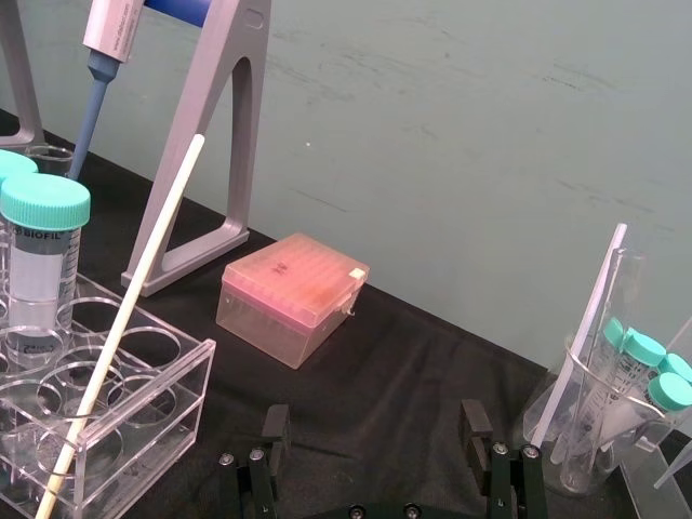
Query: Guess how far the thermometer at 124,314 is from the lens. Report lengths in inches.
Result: It's roughly 7.1 inches from the lens.
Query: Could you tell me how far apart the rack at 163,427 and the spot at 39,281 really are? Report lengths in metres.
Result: 0.093 metres or so.
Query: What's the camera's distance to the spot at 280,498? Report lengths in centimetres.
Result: About 23.7 centimetres.
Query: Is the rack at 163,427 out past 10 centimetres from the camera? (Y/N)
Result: Y
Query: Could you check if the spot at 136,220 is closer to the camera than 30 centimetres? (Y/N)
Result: N
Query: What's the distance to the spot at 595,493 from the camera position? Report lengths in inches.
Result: 12.3 inches, roughly.
